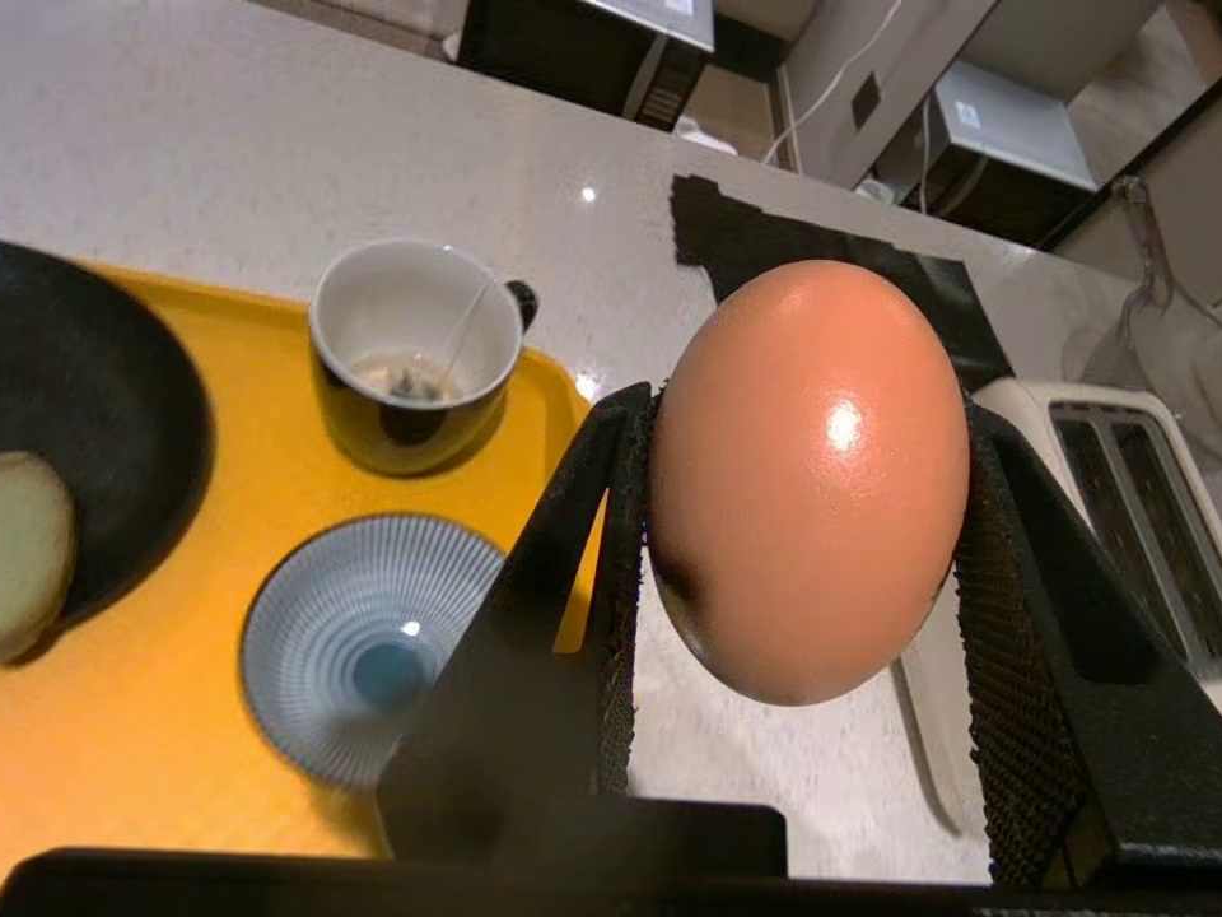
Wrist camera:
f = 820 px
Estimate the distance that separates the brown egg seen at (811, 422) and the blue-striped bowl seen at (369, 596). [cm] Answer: I get 28.9 centimetres.
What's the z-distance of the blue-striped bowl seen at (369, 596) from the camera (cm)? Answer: Around 33.6 centimetres.
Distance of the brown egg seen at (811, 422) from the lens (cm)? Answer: Roughly 10.0 centimetres from the viewpoint.
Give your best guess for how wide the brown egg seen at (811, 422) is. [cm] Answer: Around 4.2 centimetres across.
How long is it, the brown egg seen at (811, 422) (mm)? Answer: 61 millimetres or so.
